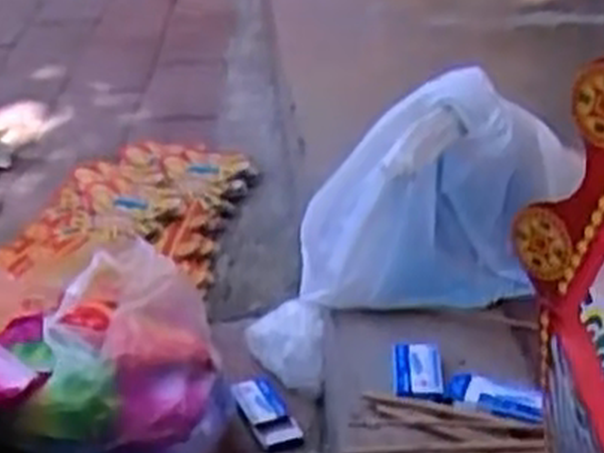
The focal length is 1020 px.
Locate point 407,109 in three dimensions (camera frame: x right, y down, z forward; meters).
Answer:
(0.089, -0.098, 0.865)

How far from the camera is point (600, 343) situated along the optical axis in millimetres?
390

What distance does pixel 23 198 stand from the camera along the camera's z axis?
1.414 m

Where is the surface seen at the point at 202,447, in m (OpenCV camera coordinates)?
(-0.084, 0.188, 0.863)

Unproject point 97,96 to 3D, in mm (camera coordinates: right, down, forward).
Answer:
(-363, -231, 1813)

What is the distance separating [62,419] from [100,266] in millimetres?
154

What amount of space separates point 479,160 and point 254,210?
547mm

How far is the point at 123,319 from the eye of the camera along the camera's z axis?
0.858 metres

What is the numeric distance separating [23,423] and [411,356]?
1.025 ft

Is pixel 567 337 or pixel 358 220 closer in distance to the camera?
pixel 567 337

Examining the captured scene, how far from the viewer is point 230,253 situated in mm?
1263

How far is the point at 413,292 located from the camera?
92.2 cm

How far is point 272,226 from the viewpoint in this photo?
1.361 metres

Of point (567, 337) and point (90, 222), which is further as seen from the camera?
point (90, 222)

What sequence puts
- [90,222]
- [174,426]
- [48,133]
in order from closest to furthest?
1. [174,426]
2. [90,222]
3. [48,133]

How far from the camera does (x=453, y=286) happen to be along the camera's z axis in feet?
3.052

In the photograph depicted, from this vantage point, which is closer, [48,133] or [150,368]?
[150,368]

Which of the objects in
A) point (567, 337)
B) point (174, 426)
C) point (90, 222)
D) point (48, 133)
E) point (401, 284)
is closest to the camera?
point (567, 337)

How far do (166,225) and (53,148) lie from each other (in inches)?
14.63

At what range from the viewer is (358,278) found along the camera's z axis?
2.994 ft

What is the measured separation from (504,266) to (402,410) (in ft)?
0.722

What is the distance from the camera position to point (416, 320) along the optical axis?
91.1 centimetres

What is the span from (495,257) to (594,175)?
54.8cm
